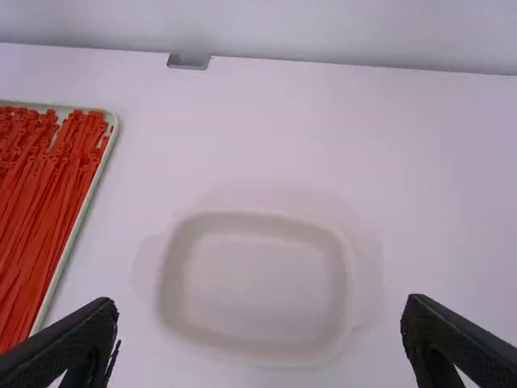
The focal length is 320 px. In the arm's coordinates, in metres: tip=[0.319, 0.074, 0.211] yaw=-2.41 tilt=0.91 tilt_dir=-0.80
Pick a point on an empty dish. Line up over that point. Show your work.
Empty dish: pixel (258, 221)
Going straight down, the gripper lands at: (275, 340)
Error right in the image ≈ -0.015 m
Error up in the image ≈ 0.118 m
Image right, in the arm's axes = (cos(yaw), sin(yaw)) = (cos(-2.41), sin(-2.41)) = (-0.744, -0.668)
Image up, in the arm's axes = (-sin(yaw), cos(yaw)) = (0.668, -0.744)
Move = error right * image right + error up * image up = -0.015 * (-0.744, -0.668) + 0.118 * (0.668, -0.744) = (0.090, -0.078) m
Target = tip + move = (0.319, 0.074) + (0.090, -0.078) = (0.409, -0.004) m
Length of the move = sqrt(0.090^2 + (-0.078)^2) = 0.119 m
Lined up before moving (within 0.02 m)? 0.119 >= 0.02, so no
